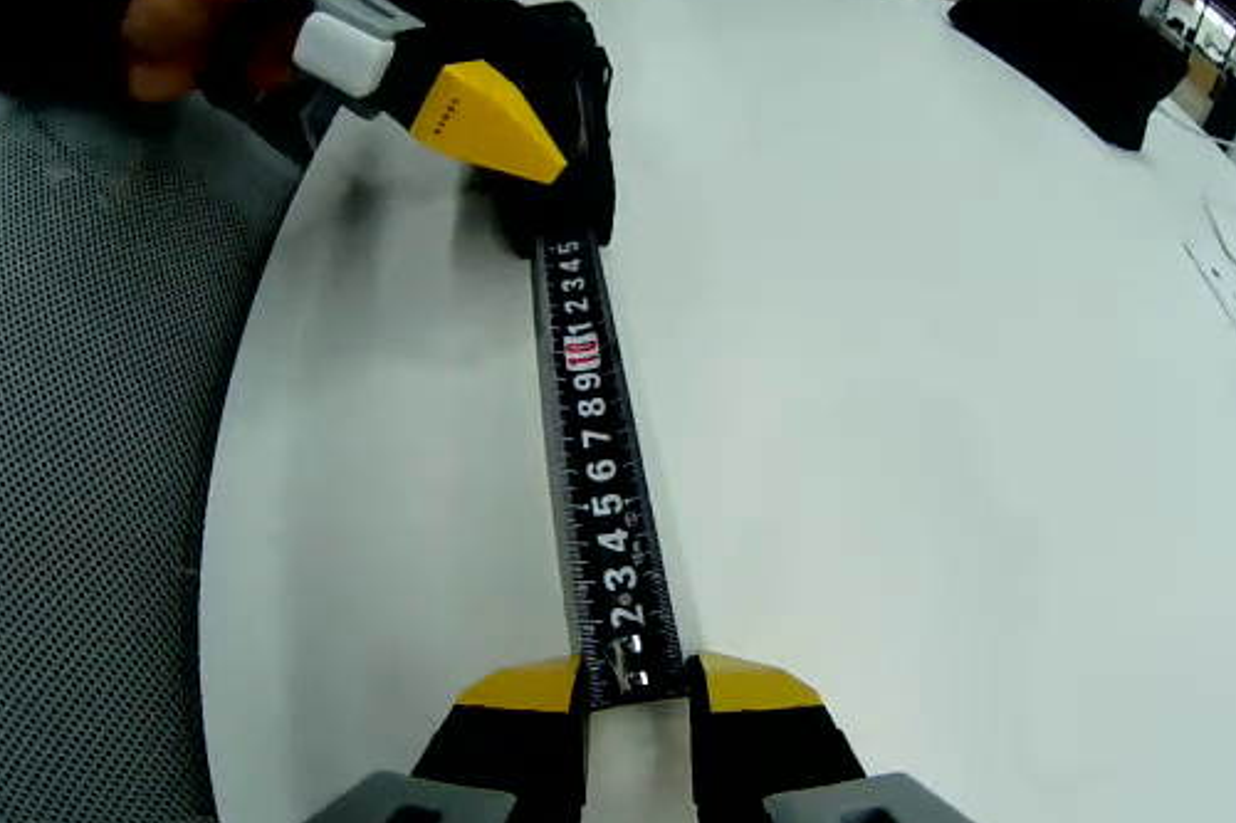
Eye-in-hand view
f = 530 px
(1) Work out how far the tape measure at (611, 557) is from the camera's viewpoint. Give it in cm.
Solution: 13 cm
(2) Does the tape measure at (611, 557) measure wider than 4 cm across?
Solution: nope
